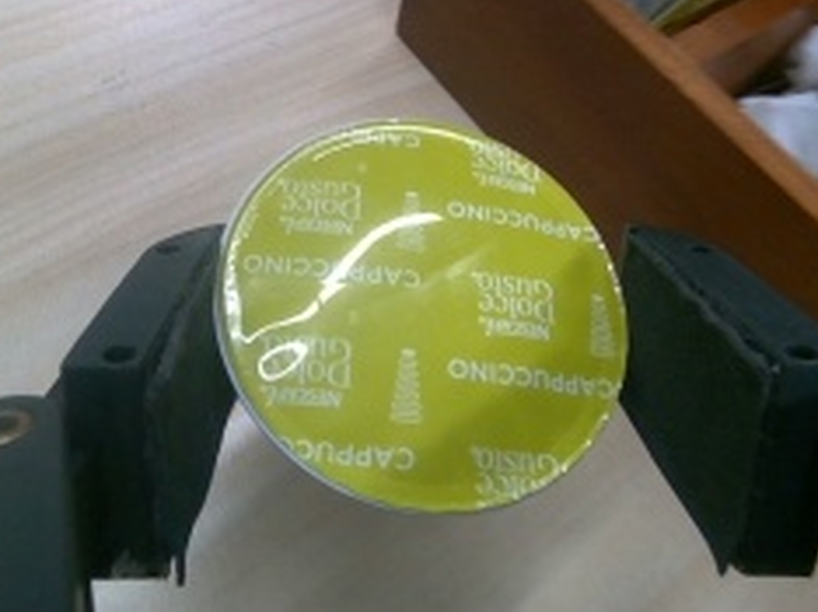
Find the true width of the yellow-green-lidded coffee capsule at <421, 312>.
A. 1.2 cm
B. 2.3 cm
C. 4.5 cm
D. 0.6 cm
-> C. 4.5 cm
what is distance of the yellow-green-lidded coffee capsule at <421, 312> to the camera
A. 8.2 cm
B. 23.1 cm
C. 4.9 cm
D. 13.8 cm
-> A. 8.2 cm
